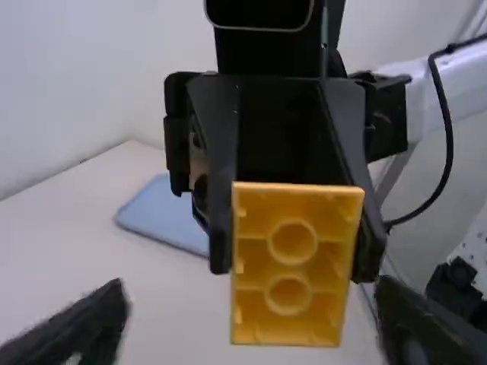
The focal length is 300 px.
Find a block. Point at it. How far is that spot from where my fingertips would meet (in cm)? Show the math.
Where the fingertips would meet: at (251, 293), depth ≈ 9.5 cm
Block: at (293, 266), depth ≈ 6.9 cm
Ahead = object depth - fingertip depth = 6.9 - 9.5 = -2.6 cm
Right of the fingertips ≈ 1.0 cm
Down from the fingertips ≈ -1.5 cm
Straight-line distance = √(ahead² + right² + down²) = √((-2.6)² + 1.0² + (-1.5)²) = 3.2 cm
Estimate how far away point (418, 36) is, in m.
0.716
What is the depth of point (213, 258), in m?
0.070
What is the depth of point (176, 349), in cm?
36.5
